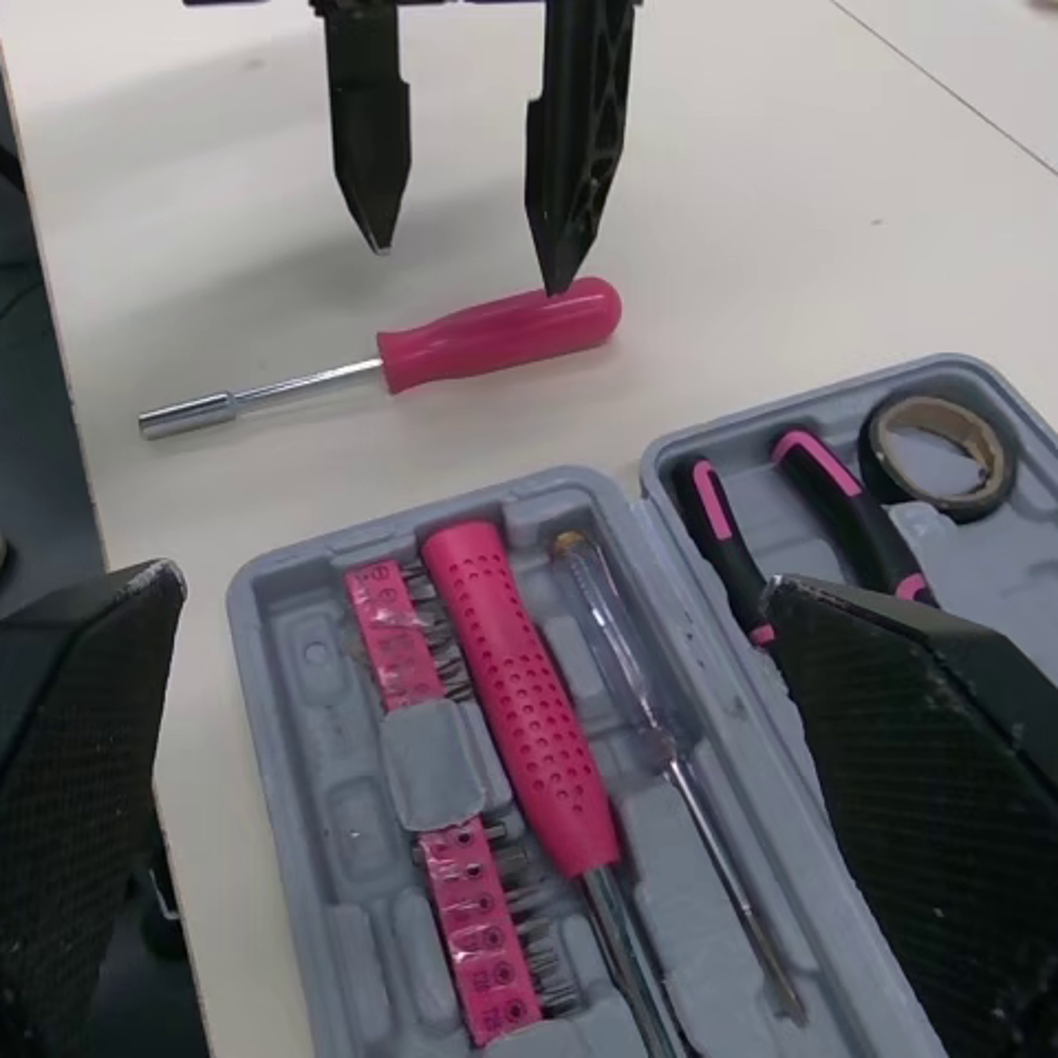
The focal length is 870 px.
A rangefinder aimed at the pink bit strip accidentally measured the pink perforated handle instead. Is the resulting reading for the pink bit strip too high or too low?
too high
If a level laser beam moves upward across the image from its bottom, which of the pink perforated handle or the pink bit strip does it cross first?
the pink bit strip
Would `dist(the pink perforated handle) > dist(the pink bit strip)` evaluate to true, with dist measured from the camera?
yes
